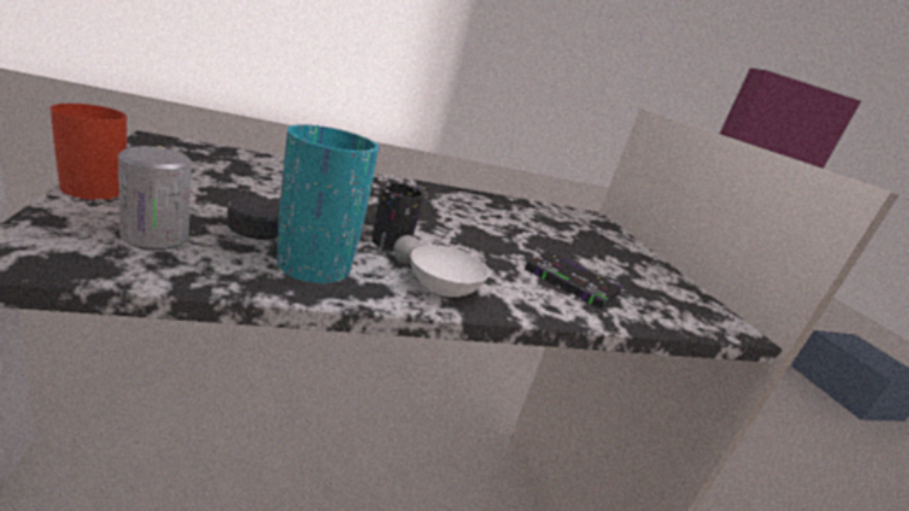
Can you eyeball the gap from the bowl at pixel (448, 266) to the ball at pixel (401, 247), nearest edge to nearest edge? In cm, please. 0.7 cm
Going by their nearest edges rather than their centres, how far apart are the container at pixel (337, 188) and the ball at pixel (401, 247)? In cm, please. 6.7 cm
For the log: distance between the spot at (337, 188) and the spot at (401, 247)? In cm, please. 17.0 cm
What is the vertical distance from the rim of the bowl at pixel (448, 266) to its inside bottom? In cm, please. 3.6 cm
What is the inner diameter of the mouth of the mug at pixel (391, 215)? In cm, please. 6.1 cm
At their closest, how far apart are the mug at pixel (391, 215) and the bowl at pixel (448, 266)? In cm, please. 5.5 cm
